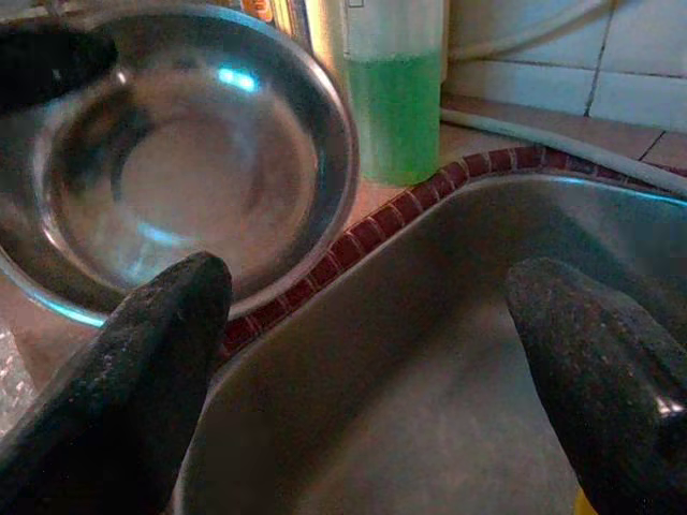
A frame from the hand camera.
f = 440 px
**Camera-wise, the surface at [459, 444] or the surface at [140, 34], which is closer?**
Looks like the surface at [140, 34].

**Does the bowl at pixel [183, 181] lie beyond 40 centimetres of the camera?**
no

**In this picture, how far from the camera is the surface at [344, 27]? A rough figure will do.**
Depth: 25 centimetres.

